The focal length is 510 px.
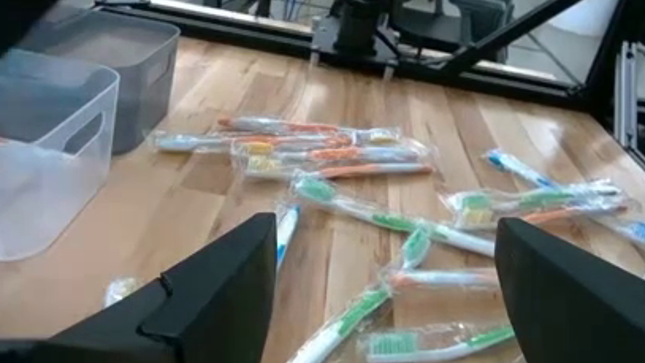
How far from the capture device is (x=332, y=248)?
1.224ft

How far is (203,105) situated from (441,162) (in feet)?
0.84

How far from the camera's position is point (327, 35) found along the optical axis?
75.2 cm

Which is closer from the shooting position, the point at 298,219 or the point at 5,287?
the point at 5,287

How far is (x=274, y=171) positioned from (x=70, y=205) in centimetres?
16.4

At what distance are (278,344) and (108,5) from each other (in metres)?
0.65

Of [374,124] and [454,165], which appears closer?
[454,165]

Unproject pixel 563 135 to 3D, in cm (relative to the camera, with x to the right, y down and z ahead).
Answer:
(30.7, -5.8, 63.8)

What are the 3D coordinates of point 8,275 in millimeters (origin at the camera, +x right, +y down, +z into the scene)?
(-184, 55, 308)

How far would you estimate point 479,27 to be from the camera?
1.87m

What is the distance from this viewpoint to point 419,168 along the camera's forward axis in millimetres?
491

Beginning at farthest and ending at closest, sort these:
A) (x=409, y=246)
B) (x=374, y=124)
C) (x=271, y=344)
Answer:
(x=374, y=124), (x=409, y=246), (x=271, y=344)

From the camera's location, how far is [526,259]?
90 mm

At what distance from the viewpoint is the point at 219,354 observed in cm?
7.4

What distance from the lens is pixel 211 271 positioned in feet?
0.26

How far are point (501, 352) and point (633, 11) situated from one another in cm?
56.8

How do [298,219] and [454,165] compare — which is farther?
[454,165]

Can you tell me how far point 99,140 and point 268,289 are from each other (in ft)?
1.01

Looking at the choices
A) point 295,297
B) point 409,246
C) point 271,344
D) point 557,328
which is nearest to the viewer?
point 557,328

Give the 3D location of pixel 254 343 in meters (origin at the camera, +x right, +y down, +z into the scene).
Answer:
(-0.012, 0.028, 0.092)

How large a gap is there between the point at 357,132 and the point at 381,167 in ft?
0.24

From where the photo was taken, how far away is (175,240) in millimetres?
356

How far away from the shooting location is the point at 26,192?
0.973ft
